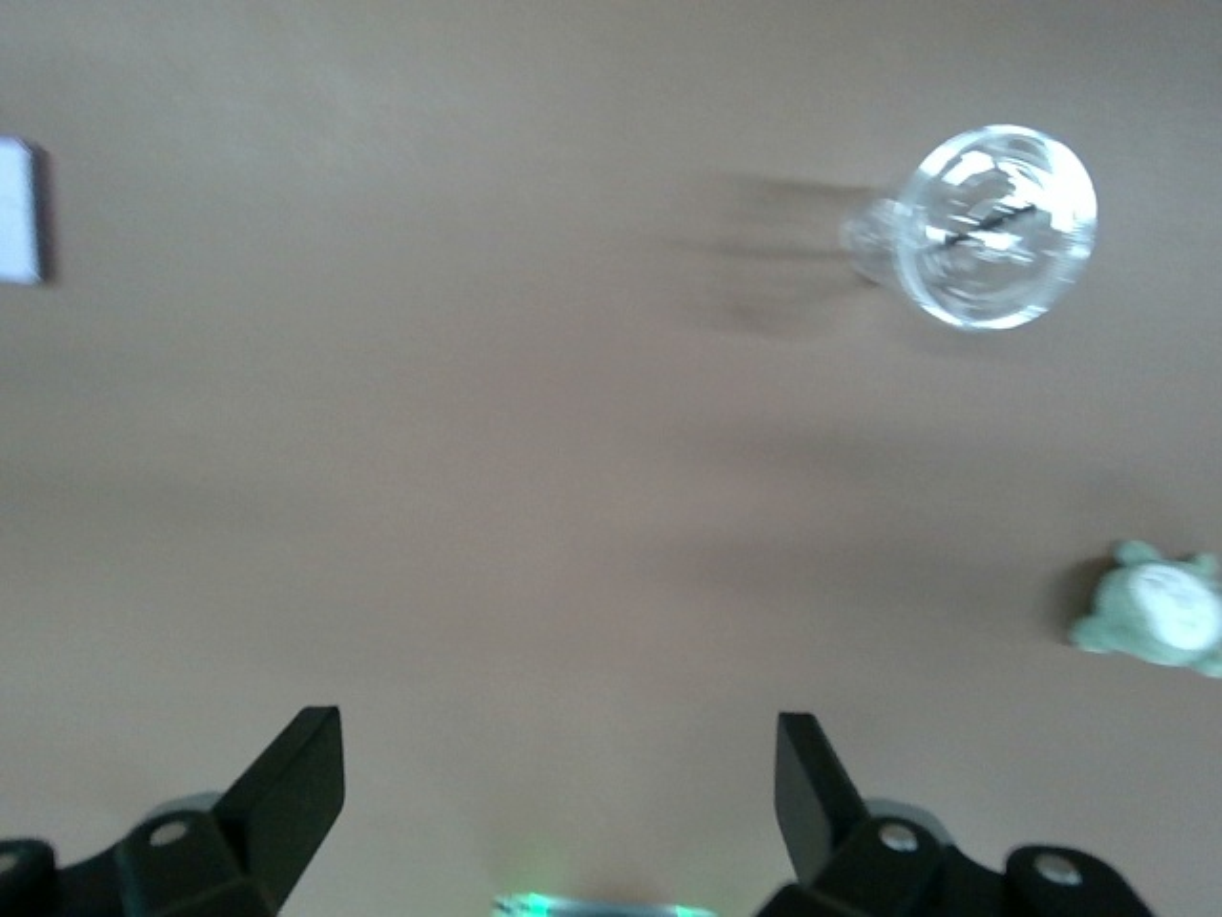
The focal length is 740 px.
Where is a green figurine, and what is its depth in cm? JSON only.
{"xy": [1156, 608], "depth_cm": 52.4}
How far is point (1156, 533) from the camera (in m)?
0.572
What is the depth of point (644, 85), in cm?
46.9
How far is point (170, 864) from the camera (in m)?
0.100
